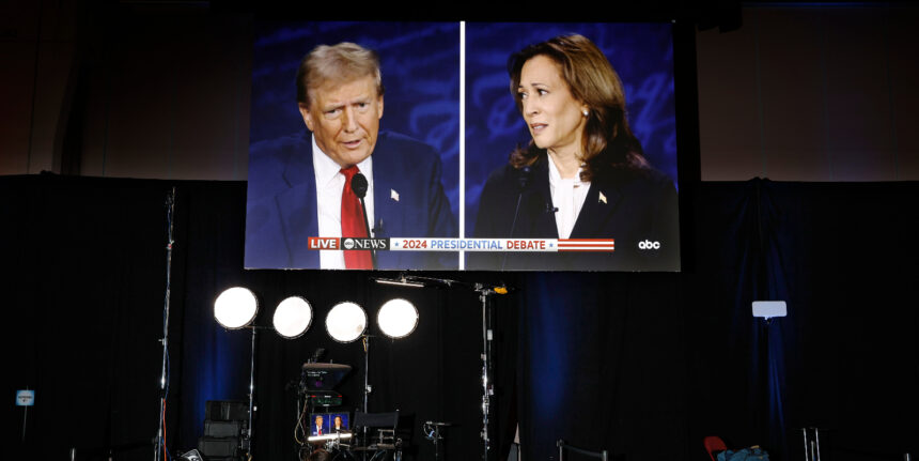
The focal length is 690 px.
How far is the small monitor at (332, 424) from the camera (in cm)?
553.9
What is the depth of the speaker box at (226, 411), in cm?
573.4
